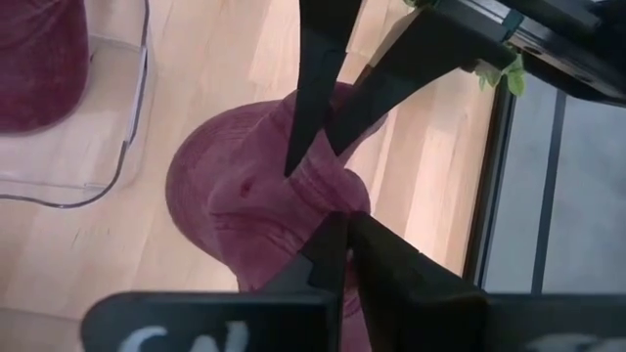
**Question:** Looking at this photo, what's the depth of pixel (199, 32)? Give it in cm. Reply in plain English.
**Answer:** The distance between the lens and pixel (199, 32) is 33.1 cm.

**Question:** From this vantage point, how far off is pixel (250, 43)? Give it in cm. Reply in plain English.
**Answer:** From the viewpoint of this photo, pixel (250, 43) is 34.8 cm away.

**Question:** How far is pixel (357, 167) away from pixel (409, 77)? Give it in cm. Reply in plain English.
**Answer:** The straight-line distance between pixel (357, 167) and pixel (409, 77) is 28.1 cm.

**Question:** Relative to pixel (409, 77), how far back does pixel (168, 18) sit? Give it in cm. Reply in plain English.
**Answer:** The extra depth of pixel (168, 18) over pixel (409, 77) is 22.3 cm.

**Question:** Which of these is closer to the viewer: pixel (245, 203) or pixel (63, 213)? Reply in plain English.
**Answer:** Of pixel (245, 203) and pixel (63, 213), nearest the camera position is pixel (245, 203).

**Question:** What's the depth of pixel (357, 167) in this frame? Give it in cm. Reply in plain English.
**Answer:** The camera sees pixel (357, 167) at a depth of 38.0 cm.

